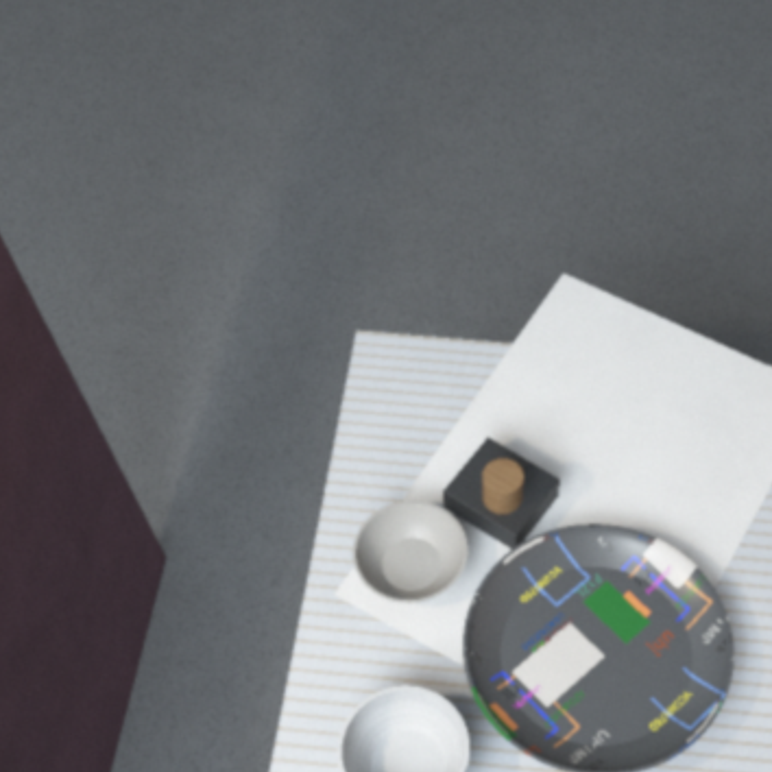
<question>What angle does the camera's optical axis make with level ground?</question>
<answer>55 degrees</answer>
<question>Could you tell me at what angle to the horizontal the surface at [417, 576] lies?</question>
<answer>2 degrees</answer>
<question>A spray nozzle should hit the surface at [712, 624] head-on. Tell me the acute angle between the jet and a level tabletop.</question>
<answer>53 degrees</answer>
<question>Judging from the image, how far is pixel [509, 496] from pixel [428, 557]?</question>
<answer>10 cm</answer>
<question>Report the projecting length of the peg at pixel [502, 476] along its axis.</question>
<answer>4 cm</answer>
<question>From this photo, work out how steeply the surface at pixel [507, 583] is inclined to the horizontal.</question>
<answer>34 degrees</answer>
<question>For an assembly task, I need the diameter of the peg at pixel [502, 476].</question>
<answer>4 cm</answer>
